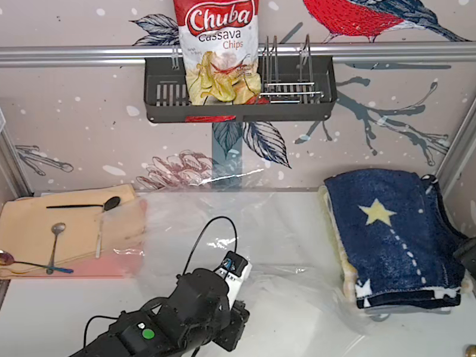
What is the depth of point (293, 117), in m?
0.94
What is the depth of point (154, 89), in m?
0.96
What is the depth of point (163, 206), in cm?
119.2
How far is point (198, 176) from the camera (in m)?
1.26
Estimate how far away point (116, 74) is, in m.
1.02
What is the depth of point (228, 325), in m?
0.68
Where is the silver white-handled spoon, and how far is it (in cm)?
(102, 213), 116.6 cm
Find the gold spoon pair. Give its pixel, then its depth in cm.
(475, 356), 89.9 cm
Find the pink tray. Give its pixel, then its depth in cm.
(94, 231), 114.6 cm
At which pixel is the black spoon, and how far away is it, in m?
(111, 203), 1.203 m
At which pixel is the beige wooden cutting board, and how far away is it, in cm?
(96, 220), 116.7 cm
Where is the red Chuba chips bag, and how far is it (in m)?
(218, 32), 0.831 m
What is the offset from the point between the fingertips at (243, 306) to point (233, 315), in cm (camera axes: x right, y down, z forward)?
-2.2, -0.5, -10.2
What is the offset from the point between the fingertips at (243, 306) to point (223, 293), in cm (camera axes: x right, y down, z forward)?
-4.0, -5.3, -19.4
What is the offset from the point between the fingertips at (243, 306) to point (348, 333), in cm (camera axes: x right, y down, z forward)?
20.1, 5.7, 3.5
